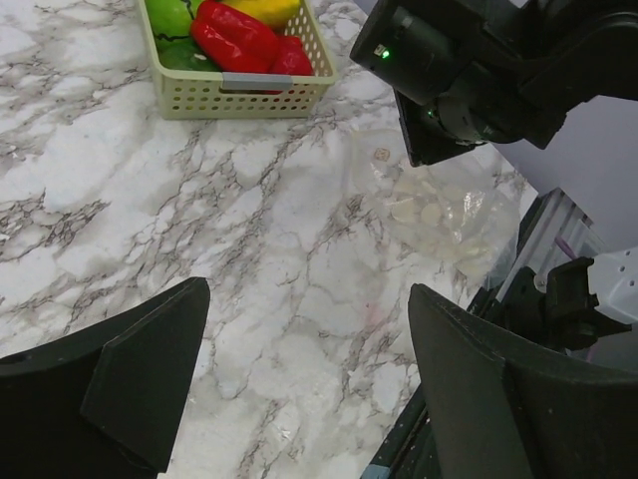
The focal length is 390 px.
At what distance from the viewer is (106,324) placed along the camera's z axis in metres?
0.096

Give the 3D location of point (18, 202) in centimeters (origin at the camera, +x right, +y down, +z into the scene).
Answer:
(-28.5, -4.0, 36.2)

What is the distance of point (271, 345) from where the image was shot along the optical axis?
40.4 centimetres

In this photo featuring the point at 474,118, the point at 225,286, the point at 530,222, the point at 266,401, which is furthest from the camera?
the point at 530,222

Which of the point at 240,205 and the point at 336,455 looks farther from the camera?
the point at 240,205

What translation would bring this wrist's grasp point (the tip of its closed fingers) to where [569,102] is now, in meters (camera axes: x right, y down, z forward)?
(0.144, -0.097, 0.065)

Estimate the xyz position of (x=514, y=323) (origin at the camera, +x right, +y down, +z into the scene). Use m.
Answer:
(0.256, 0.105, 0.514)

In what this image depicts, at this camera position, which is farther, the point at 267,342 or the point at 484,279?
the point at 484,279

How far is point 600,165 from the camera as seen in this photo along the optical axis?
0.637 meters

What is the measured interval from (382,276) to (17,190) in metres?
0.396

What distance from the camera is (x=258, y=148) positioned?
49.1 cm

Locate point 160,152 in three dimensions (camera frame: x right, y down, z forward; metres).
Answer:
(-0.181, -0.104, 0.437)

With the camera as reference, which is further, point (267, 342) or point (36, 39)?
point (36, 39)

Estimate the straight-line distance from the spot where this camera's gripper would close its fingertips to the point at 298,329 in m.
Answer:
0.283

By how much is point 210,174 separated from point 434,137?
0.826ft

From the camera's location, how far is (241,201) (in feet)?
1.490

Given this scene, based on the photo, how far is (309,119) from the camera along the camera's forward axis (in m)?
0.543

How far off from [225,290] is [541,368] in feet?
1.198

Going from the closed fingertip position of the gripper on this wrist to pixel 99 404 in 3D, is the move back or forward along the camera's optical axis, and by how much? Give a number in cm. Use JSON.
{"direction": "back", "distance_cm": 7.2}

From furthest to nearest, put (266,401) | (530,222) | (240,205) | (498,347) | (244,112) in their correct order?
(530,222), (244,112), (240,205), (266,401), (498,347)

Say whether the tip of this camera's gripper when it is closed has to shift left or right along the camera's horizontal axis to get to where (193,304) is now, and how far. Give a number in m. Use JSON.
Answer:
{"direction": "left", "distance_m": 0.036}

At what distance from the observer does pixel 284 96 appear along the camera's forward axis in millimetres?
475

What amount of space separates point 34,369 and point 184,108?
43.4 centimetres

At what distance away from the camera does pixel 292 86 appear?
0.448 m

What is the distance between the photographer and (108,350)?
3.18 inches

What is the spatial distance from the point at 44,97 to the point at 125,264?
0.207 m

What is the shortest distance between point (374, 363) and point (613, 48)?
1.158ft
